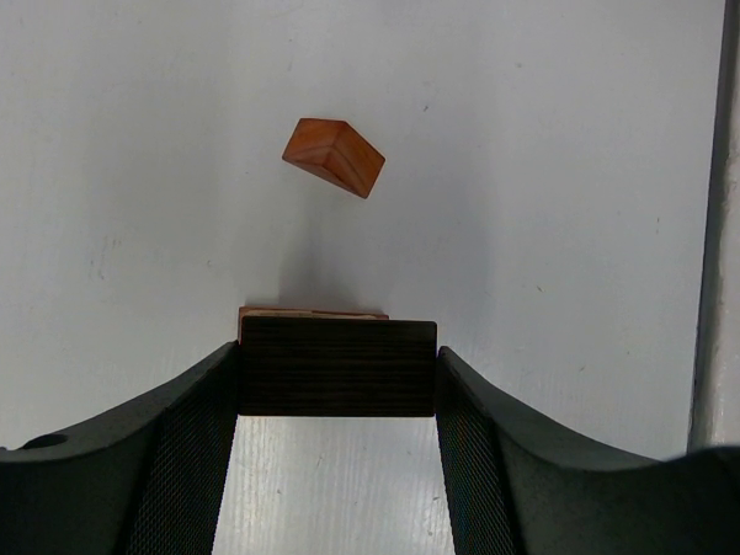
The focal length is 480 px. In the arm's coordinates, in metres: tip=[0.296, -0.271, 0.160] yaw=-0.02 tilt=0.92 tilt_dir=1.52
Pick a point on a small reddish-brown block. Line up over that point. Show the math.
Small reddish-brown block: pixel (326, 148)
Where the gripper would land: (337, 355)
Error right in the image ≈ -0.009 m
Error up in the image ≈ 0.108 m
Image right, in the arm's axes = (cos(yaw), sin(yaw)) = (cos(-0.02), sin(-0.02)) = (1.000, -0.020)
Image up, in the arm's axes = (-sin(yaw), cos(yaw)) = (0.020, 1.000)
Move = error right × image right + error up × image up = -0.009 × (1.000, -0.020) + 0.108 × (0.020, 1.000) = (-0.007, 0.108) m
New position = tip + move = (0.296, -0.271) + (-0.007, 0.108) = (0.289, -0.163) m
Length of the move = √((-0.007)² + 0.108²) = 0.108 m
Lined up to begin with (within 0.02 m)? 0.108 ≥ 0.02, so no
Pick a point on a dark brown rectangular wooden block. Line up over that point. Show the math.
Dark brown rectangular wooden block: pixel (304, 366)
Where the gripper would land: (337, 355)
Error right in the image ≈ -0.010 m
Error up in the image ≈ -0.003 m
Image right, in the arm's axes = (cos(yaw), sin(yaw)) = (cos(-0.02), sin(-0.02)) = (1.000, -0.020)
Image up, in the arm's axes = (-sin(yaw), cos(yaw)) = (0.020, 1.000)
Move = error right × image right + error up × image up = -0.010 × (1.000, -0.020) + (-0.003) × (0.020, 1.000) = (-0.010, -0.003) m
New position = tip + move = (0.296, -0.271) + (-0.010, -0.003) = (0.286, -0.274) m
Length of the move = √((-0.010)² + (-0.003)²) = 0.010 m
Lined up to begin with (within 0.02 m)? 0.010 < 0.02, so yes
